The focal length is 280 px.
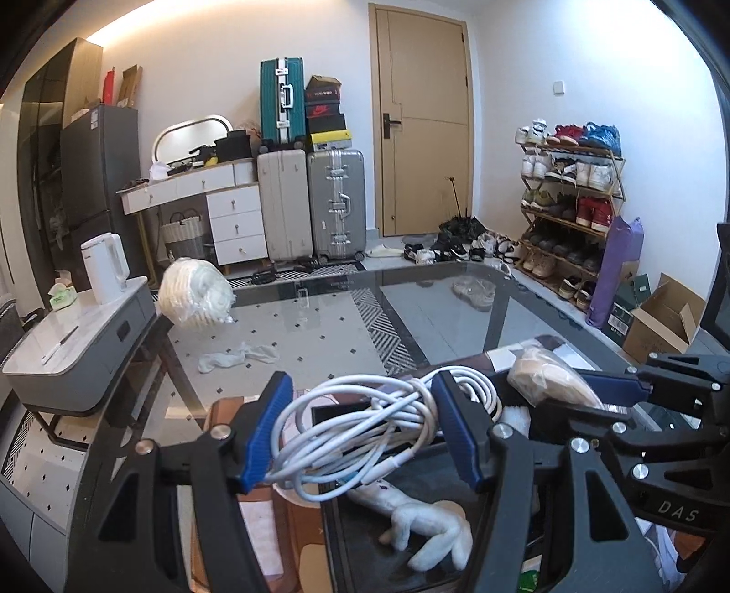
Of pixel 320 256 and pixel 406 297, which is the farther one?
pixel 320 256

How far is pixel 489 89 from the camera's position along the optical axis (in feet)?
5.699

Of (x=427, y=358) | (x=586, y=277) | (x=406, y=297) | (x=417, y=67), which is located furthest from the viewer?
(x=417, y=67)

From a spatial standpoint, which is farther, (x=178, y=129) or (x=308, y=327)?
(x=178, y=129)

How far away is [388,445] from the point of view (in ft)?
0.347

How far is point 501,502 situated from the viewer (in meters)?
0.048

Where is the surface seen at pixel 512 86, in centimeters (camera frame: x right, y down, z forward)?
(118.2, -171.6, 147.9)

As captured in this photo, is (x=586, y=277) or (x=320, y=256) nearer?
(x=586, y=277)

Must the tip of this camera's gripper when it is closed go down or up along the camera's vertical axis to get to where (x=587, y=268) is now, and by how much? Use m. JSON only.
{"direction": "up", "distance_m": 0.217}

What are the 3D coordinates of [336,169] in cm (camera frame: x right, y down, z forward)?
(-16.0, -81.0, 155.6)

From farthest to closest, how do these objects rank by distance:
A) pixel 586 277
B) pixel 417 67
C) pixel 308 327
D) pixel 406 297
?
pixel 417 67 > pixel 586 277 > pixel 406 297 > pixel 308 327

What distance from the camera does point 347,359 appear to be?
326mm

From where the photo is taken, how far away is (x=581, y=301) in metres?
1.210

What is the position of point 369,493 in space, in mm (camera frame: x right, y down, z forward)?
(4, 118, 145)

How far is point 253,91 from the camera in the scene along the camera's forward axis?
153.1 cm

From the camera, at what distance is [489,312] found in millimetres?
406

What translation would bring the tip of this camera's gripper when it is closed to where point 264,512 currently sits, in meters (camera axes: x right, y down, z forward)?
(-0.073, 0.119, 0.024)

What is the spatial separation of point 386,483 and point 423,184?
242.9 centimetres

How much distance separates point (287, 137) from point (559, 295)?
189.4cm

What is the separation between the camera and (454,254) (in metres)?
1.736

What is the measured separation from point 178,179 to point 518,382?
1.901 meters

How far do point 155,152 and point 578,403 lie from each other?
2.482 metres

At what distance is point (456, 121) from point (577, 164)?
4.523ft

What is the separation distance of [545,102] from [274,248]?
216.5 centimetres

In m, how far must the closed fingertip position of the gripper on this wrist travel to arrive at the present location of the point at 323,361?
0.199

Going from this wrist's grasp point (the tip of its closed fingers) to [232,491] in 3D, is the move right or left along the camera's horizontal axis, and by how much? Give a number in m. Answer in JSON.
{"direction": "left", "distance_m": 0.035}

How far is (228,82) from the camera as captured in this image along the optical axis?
143.3 centimetres
